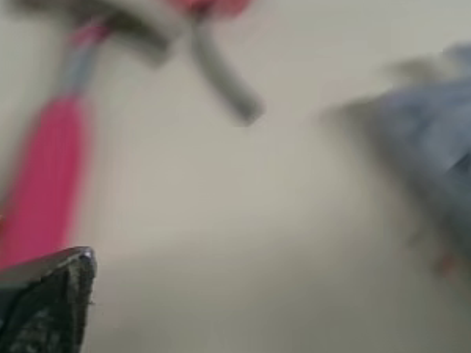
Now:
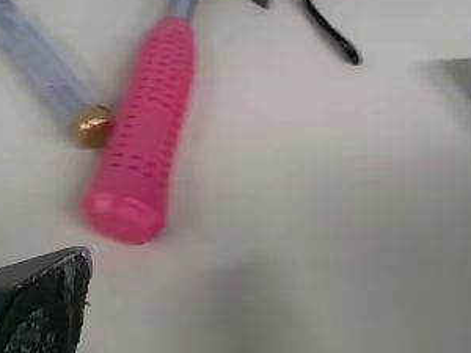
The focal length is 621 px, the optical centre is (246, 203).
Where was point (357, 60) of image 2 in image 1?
[251, 119]
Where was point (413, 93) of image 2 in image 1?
[309, 148]
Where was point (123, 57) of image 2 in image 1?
[13, 144]
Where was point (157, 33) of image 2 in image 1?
[46, 121]
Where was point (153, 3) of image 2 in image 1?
[45, 76]
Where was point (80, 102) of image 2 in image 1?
out of view
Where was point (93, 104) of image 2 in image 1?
out of view
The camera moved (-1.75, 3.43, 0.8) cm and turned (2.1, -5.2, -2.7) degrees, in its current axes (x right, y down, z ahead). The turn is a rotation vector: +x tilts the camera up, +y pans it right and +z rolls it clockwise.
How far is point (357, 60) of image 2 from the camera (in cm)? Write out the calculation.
Match in image 1: (251, 119)
Lens distortion: small
With the camera's turn undone = (251, 119) rotated by (-2.1, 5.2, 2.7) degrees = (311, 143)
Shift in y = 143 - 60 = 83 px
Pixels from centre = 143 - 203 = -60 px
Depth = (focal length × move down - pixels from centre × move ahead) / shift = (621 × 3.43 - (-60) × 0.8) / 83 = (2130.03 - (-48)) / 83 = 2178.03 / 83 = 26.2 cm
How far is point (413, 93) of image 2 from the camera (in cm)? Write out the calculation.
Match in image 1: (309, 148)
Lens distortion: small
With the camera's turn undone = (309, 148) rotated by (-2.1, 5.2, 2.7) degrees = (368, 175)
Shift in y = 175 - 93 = 82 px
Pixels from centre = 175 - 203 = -28 px
Depth = (focal length × move down - pixels from centre × move ahead) / shift = (621 × 3.43 - (-28) × 0.8) / 82 = (2130.03 - (-22.4)) / 82 = 2152.43 / 82 = 26.2 cm
